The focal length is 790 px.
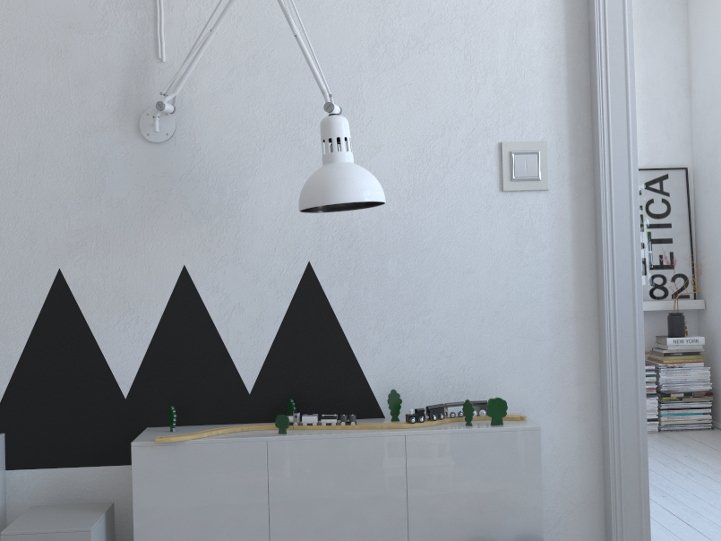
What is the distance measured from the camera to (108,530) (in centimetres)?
191

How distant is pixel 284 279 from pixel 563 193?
77cm

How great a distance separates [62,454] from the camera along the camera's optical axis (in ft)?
6.62

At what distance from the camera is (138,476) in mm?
1855

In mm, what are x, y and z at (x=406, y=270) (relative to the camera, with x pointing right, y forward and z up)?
(119, 2069, -1)

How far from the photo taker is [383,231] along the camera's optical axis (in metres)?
2.06

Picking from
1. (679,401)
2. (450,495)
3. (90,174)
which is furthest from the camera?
(679,401)

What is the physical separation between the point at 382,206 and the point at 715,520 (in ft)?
6.60

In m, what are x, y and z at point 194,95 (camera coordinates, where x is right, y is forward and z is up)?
(-0.43, 2.04, 0.45)

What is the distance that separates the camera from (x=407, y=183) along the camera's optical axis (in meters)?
2.07

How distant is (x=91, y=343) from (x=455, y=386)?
941 mm

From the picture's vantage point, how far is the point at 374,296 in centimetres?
206

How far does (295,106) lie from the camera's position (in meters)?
2.05

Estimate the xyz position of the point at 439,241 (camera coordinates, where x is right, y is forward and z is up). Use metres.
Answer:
(0.21, 2.07, 0.08)

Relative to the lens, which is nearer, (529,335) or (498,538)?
(498,538)

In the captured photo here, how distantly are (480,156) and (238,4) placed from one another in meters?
0.74

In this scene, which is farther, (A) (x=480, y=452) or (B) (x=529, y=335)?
(B) (x=529, y=335)

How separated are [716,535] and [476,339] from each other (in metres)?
1.53

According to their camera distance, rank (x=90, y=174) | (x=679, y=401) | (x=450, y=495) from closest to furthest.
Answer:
(x=450, y=495) < (x=90, y=174) < (x=679, y=401)

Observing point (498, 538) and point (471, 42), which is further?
point (471, 42)

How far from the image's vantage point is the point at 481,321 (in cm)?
208

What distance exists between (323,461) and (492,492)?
0.41m

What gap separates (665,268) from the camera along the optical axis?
495 centimetres
